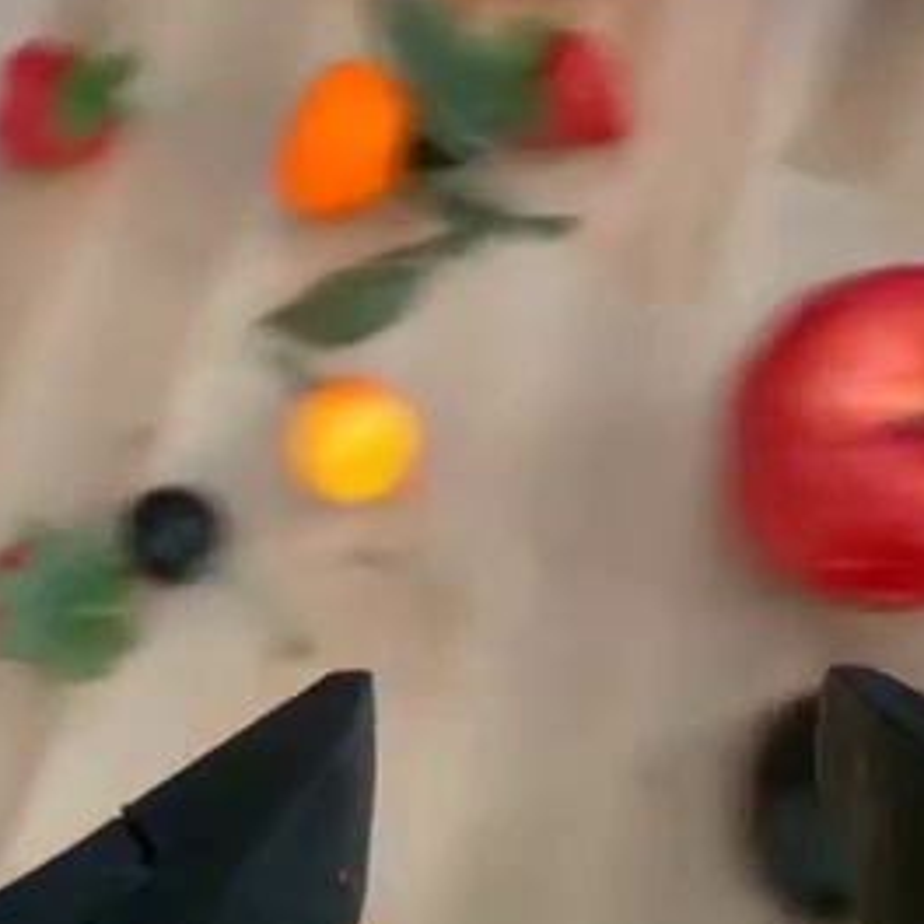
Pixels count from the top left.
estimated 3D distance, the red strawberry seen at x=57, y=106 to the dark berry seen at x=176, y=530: 0.122m
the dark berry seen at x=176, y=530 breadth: 0.022m
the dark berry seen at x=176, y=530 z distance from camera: 0.272m
